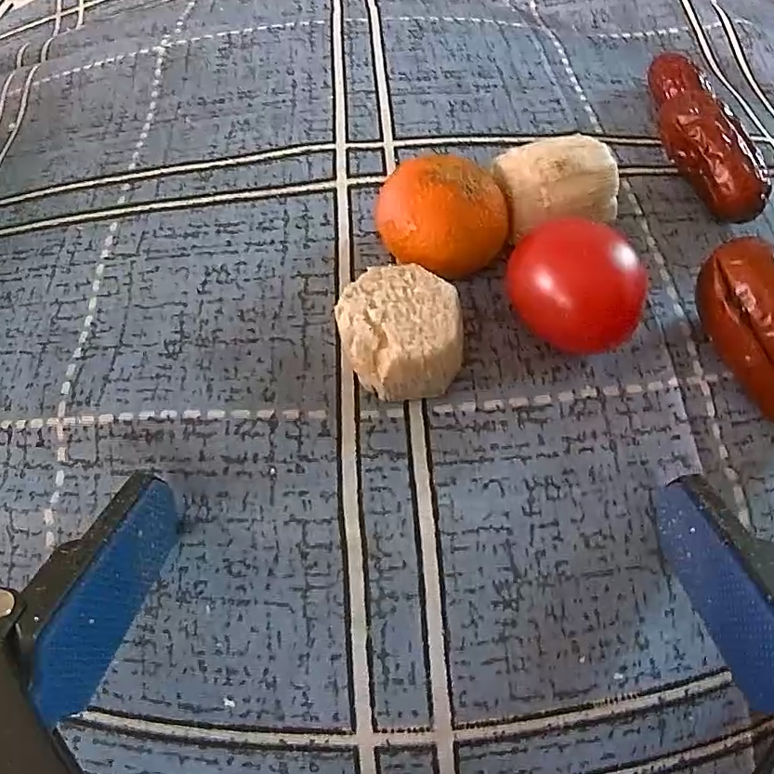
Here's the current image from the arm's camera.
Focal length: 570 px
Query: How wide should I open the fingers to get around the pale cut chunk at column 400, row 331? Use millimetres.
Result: 25mm
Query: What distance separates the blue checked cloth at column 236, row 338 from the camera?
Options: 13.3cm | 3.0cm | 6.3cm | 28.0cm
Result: 13.3cm
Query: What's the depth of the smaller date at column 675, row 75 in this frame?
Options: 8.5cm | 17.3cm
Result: 17.3cm
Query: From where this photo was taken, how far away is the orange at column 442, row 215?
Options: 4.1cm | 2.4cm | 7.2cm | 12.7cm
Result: 12.7cm
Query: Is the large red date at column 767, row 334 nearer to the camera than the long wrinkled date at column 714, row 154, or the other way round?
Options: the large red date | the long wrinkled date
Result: the large red date
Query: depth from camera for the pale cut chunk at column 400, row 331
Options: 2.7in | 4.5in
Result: 4.5in
